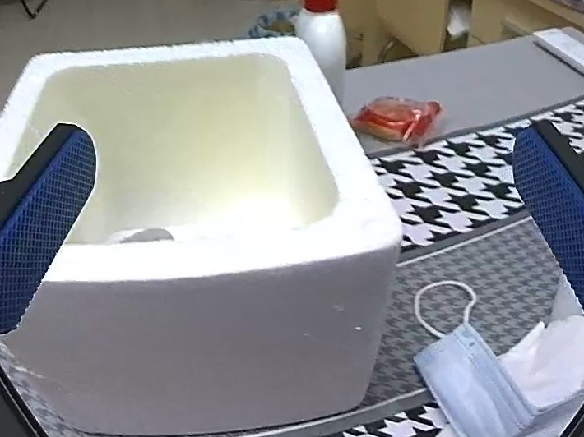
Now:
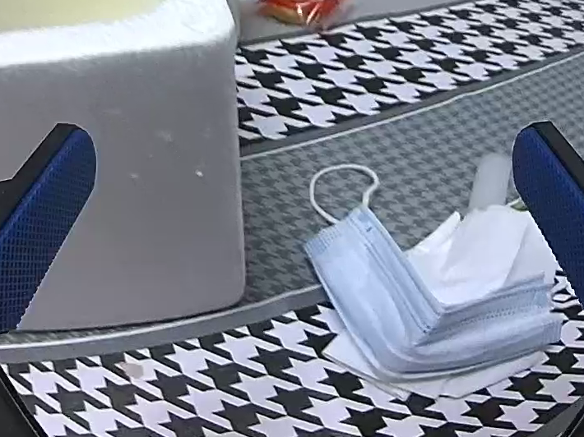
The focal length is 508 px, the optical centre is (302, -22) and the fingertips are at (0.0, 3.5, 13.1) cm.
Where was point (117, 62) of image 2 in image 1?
[313, 267]
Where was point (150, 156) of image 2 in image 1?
[322, 321]
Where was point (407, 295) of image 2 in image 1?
[506, 399]
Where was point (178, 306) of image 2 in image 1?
[304, 412]
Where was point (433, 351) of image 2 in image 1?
out of view
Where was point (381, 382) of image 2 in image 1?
out of view
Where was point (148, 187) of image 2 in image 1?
[313, 340]
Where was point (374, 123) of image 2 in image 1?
[468, 240]
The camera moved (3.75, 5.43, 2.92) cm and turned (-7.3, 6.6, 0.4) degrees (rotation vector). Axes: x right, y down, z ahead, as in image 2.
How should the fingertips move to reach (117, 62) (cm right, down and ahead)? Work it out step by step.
Same point in image 1: (313, 267)
Lens distortion: too large to triangulate
Estimated depth ≈ 13.2 cm
Right of the camera ≈ -5.1 cm
Down from the camera ≈ 2.3 cm
From the fingertips = (right, down, depth) − fingertips = (-5.1, 2.3, 13.2) − (0.0, 3.5, 13.1) = (-5.1, -1.2, 0.1) cm
If I closed now, would that point be between the fingertips? no
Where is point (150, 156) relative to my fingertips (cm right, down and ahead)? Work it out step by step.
Same point in image 1: (322, 321)
Lens distortion: too large to triangulate
Estimated depth ≈ 15.0 cm
Right of the camera ≈ -4.9 cm
Down from the camera ≈ 5.7 cm
From the fingertips = (right, down, depth) − fingertips = (-4.9, 5.7, 15.0) − (0.0, 3.5, 13.1) = (-4.9, 2.2, 1.9) cm
If I closed now, would that point be between the fingertips? no
